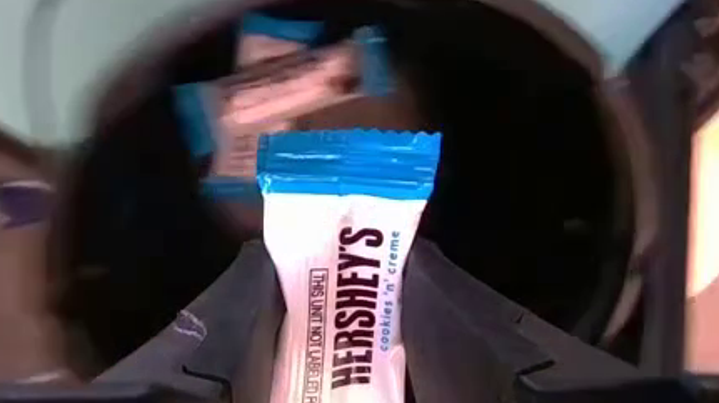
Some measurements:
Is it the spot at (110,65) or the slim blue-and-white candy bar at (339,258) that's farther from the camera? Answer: the spot at (110,65)
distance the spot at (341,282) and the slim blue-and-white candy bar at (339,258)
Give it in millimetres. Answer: 4mm
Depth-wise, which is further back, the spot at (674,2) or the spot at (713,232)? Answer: the spot at (713,232)
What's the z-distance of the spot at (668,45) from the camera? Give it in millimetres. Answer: 282mm
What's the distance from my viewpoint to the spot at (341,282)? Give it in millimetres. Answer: 94mm
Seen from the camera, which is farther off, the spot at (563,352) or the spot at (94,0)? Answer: the spot at (94,0)
